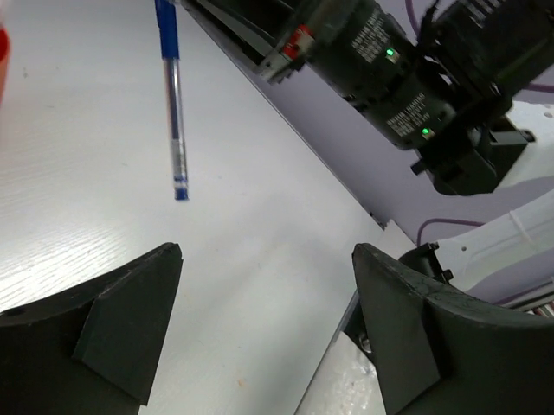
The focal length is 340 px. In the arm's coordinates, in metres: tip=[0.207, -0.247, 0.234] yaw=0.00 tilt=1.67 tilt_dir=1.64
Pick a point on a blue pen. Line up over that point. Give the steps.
Blue pen: pixel (166, 15)
Where the gripper would land: (114, 391)
Error right in the image ≈ -0.085 m, after correcting for the viewing angle (in raw pixels, the point is right of the landing spot)
Error up in the image ≈ 0.120 m
Image right, in the arm's axes = (cos(yaw), sin(yaw)) = (cos(0.00), sin(0.00)) = (1.000, 0.000)
Image up, in the arm's axes = (-sin(yaw), cos(yaw)) = (0.000, 1.000)
Move = error right × image right + error up × image up = -0.085 × (1.000, 0.000) + 0.120 × (0.000, 1.000) = (-0.085, 0.120) m
Target = tip + move = (0.207, -0.247) + (-0.085, 0.120) = (0.122, -0.127) m
Distance to move = √((-0.085)² + 0.120²) = 0.147 m
Lined up already (within 0.02 m)? 0.147 ≥ 0.02, so no
